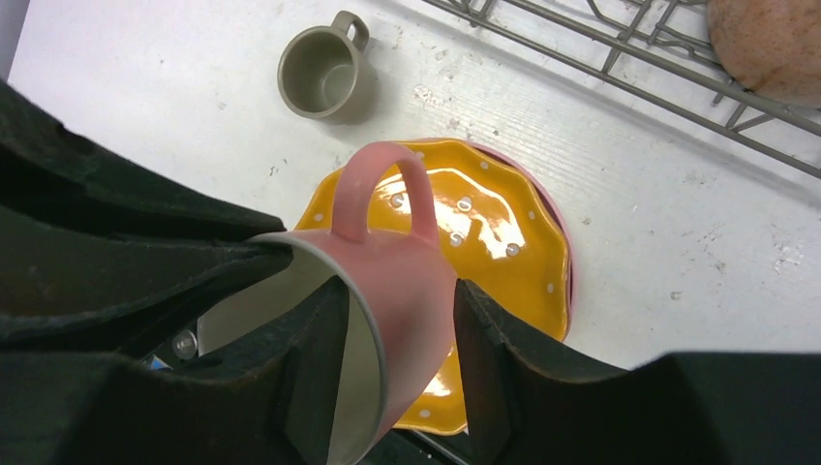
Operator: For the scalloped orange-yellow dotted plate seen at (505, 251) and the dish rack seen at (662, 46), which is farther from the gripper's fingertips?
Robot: dish rack
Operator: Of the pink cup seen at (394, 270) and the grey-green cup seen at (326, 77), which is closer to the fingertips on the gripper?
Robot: pink cup
